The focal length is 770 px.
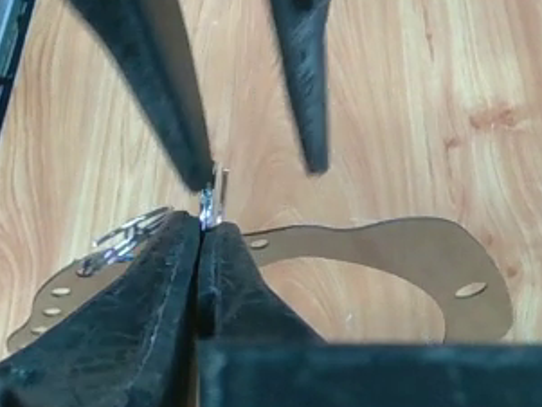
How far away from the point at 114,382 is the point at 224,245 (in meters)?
0.052

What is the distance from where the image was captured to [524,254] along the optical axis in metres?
0.397

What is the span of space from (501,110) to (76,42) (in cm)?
25.8

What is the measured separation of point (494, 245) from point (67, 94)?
25.5 cm

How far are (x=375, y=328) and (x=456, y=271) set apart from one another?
5.1 centimetres

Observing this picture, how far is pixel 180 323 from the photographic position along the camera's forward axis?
95mm

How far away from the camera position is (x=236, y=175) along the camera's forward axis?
0.423 m

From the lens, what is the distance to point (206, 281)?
0.107 meters

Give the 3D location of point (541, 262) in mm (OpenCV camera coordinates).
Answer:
(134, 28, 395)

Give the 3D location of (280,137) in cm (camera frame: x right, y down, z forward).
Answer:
(0.5, -3.8, 43.4)

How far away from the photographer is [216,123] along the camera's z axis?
17.29 inches

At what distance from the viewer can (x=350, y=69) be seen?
45.4 centimetres

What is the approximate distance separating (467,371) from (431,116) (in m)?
0.415

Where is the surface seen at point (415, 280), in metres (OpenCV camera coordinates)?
(0.071, 0.037, 0.393)

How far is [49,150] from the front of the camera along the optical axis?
43.5cm

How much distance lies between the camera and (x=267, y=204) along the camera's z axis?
415mm

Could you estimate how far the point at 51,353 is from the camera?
0.082m

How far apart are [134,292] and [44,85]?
38.3 cm
